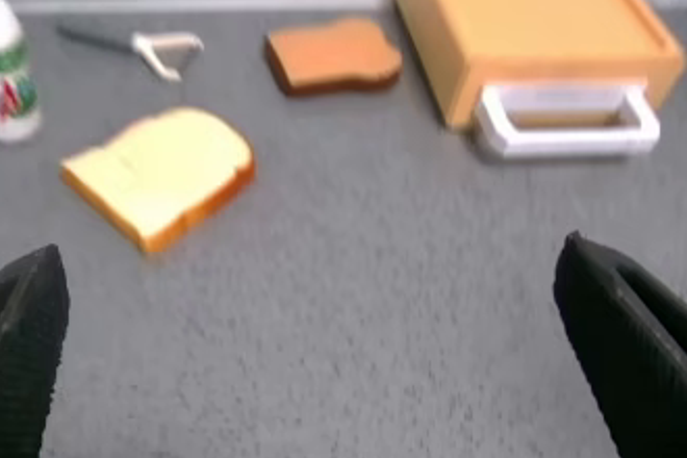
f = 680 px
How long is the handle near <509, 98> please? Give it in centimeters. A rough figure will do. Answer: 15
How far off is the handle near <509, 98> from whoever took this picture? Give it in centimeters. A rough figure will do. Answer: 57
